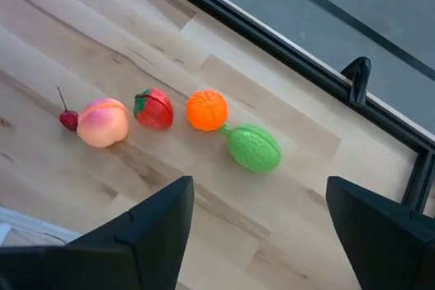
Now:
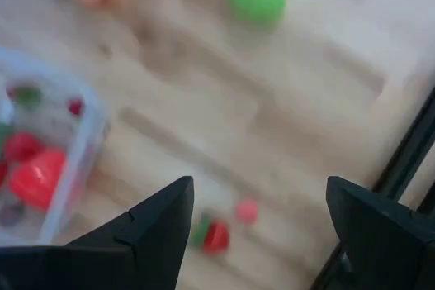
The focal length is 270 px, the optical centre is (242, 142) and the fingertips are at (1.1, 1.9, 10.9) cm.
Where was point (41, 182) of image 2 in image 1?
out of view
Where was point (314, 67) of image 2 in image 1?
[301, 208]
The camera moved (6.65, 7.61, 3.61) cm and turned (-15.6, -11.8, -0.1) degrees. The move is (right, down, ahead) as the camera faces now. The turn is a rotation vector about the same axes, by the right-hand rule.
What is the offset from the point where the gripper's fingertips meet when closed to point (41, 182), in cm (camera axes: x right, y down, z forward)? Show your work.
Same point in image 1: out of view, so can't triangulate
Estimated depth ≈ 24.6 cm
Right of the camera ≈ -18.6 cm
Down from the camera ≈ 3.7 cm
Offset = (right, down, depth) - fingertips = (-18.6, 3.7, 24.6) - (1.1, 1.9, 10.9) = (-19.7, 1.8, 13.7) cm
Would closing now pinch that exact spot? no
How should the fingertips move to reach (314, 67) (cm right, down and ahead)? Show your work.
Same point in image 1: (301, 208)
Lens distortion: small
With the camera's turn undone = (301, 208) rotated by (15.6, 11.8, 0.1) degrees = (360, 135)
Parallax in y = 135 - 67 = 68 px
Pixels from centre = 135 - 142 = -7 px
Depth = (focal length * move down - pixels from centre * move ahead) / parallax = (270 * 7.61 - (-7) * 3.61) / 68 = (2054.7 - (-25.27)) / 68 = 2079.97 / 68 = 30.6 cm
Right of the camera = (x - centre x) * depth / focal length = (314 - 242) * 30.6 / 270 = 8.2 cm
Down from the camera = (y - centre y) * depth / focal length = (67 - 142) * 30.6 / 270 = -8.5 cm
Offset = (right, down, depth) - fingertips = (8.2, -8.5, 30.6) - (1.1, 1.9, 10.9) = (7.1, -10.4, 19.7) cm
Would closing now pinch that exact spot? no
